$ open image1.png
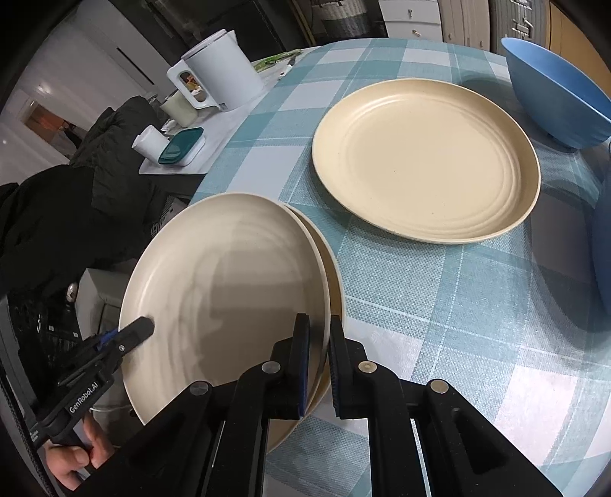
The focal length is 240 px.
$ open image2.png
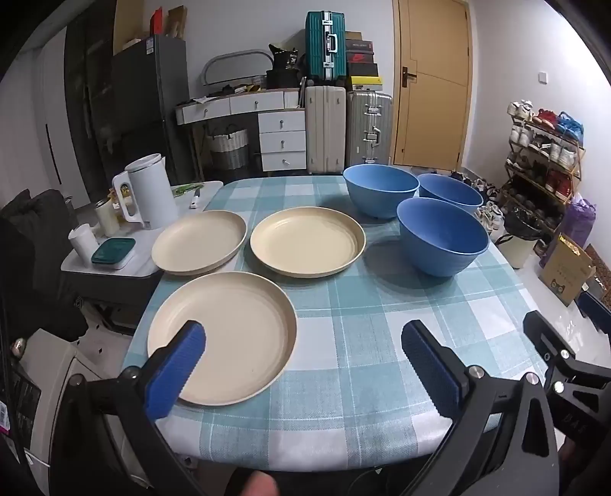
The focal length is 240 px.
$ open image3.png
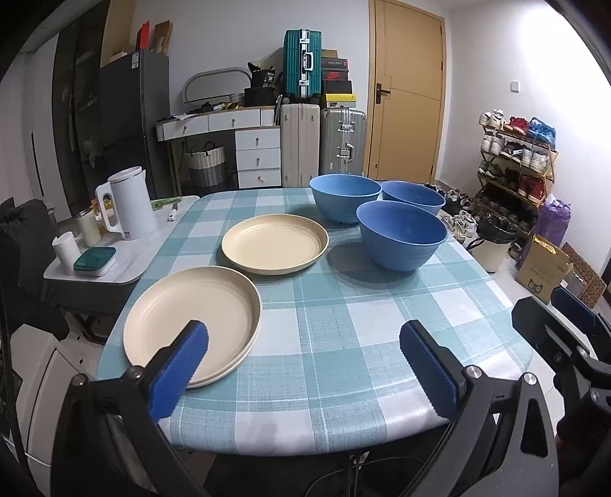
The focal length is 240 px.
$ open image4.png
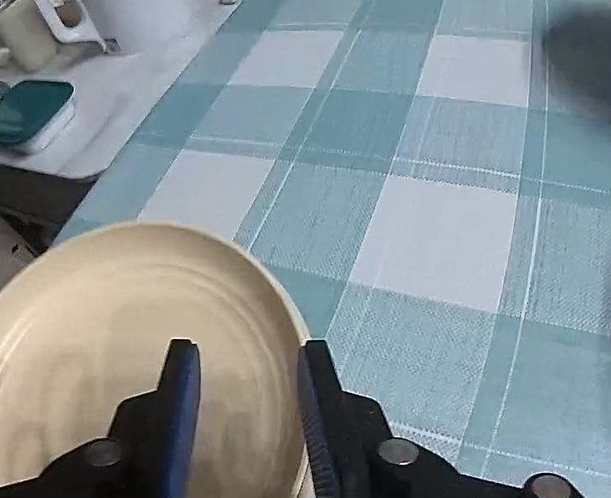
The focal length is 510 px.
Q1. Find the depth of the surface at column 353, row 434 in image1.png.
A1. about 5.0 in

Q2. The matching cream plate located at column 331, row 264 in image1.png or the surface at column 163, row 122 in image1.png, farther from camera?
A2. the surface at column 163, row 122 in image1.png

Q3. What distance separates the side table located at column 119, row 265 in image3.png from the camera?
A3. about 20.5 in

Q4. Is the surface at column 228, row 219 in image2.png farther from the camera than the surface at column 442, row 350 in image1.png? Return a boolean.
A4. true

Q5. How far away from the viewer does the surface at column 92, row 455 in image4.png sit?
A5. about 2.9 in

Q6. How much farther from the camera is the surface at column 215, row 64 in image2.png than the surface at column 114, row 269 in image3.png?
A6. 37.5 in

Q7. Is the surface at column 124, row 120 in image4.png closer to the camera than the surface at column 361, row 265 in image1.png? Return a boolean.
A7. false

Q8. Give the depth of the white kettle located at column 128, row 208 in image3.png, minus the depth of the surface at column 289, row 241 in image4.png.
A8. 12.2 in

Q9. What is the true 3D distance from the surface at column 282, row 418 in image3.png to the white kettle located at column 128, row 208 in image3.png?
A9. about 29.0 in

